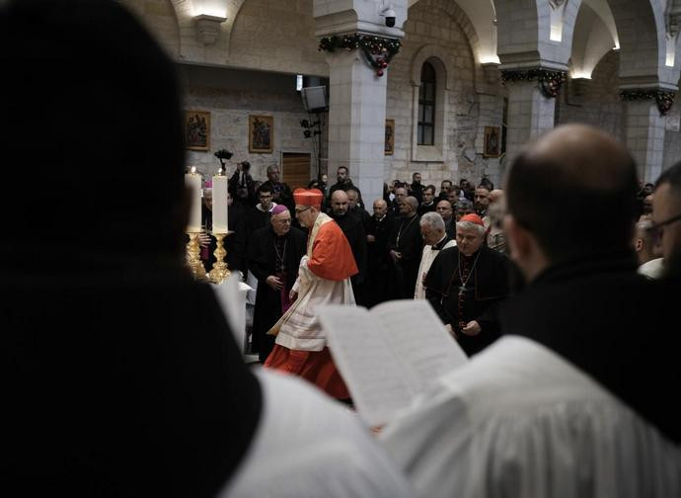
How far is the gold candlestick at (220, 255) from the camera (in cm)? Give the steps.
Edge pixels: (219, 233), (219, 284)
True size ≈ 29.9 cm
Apparent size = 284 − 233 = 51 px
Focal length ≈ 680 px
Distance from the camera = focal length × true size ÷ apparent size = 680 × 29.9 ÷ 51 = 398.7 cm
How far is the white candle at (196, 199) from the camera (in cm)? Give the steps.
Edge pixels: (193, 166), (195, 233)
True size ≈ 34.1 cm
Apparent size = √((195 − 193)² + (233 − 166)²) = 67 px
Distance from the camera = focal length × true size ÷ apparent size = 680 × 34.1 ÷ 67 = 346.1 cm
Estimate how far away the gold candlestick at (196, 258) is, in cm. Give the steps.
Edge pixels: (192, 232), (199, 278)
True size ≈ 26.5 cm
Apparent size = √((199 − 192)² + (278 − 232)²) = 47 px
Distance from the camera = focal length × true size ÷ apparent size = 680 × 26.5 ÷ 47 = 383.4 cm
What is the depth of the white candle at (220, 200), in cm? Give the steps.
Edge pixels: (220, 174), (219, 234)
True size ≈ 32.3 cm
Apparent size = √((220 − 219)² + (234 − 174)²) = 60 px
Distance from the camera = focal length × true size ÷ apparent size = 680 × 32.3 ÷ 60 = 366.1 cm
